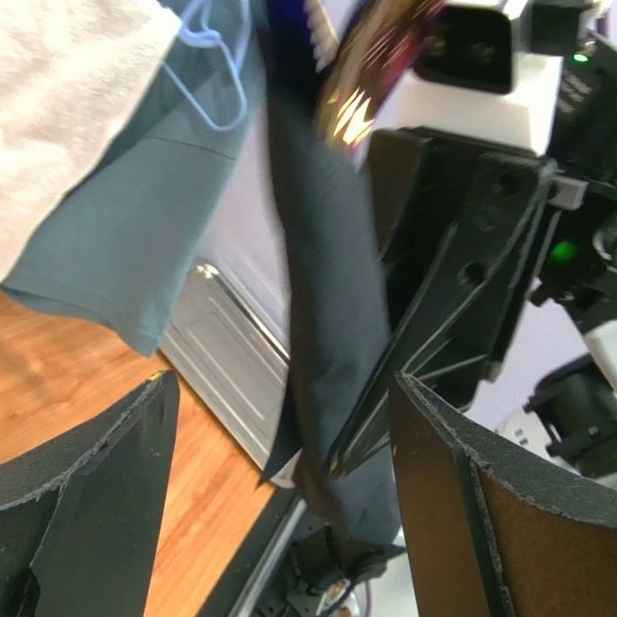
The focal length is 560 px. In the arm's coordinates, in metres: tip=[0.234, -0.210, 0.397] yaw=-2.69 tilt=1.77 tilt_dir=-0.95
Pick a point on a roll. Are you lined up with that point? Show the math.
Roll: at (329, 296)
Going straight down, the gripper lands: left of the image
Error right in the image: about -0.004 m
Error up in the image: about 0.012 m
Image right, in the arm's axes = (cos(yaw), sin(yaw)) = (cos(-2.69), sin(-2.69)) = (-0.900, -0.436)
Image up, in the arm's axes = (-sin(yaw), cos(yaw)) = (0.436, -0.900)
Move = error right * image right + error up * image up = -0.004 * (-0.900, -0.436) + 0.012 * (0.436, -0.900) = (0.009, -0.009) m
New position = tip + move = (0.234, -0.210) + (0.009, -0.009) = (0.243, -0.219) m
Length of the move = sqrt(0.009^2 + (-0.009)^2) = 0.013 m
Lined up (within 0.02 m)? 0.013 < 0.02, so yes
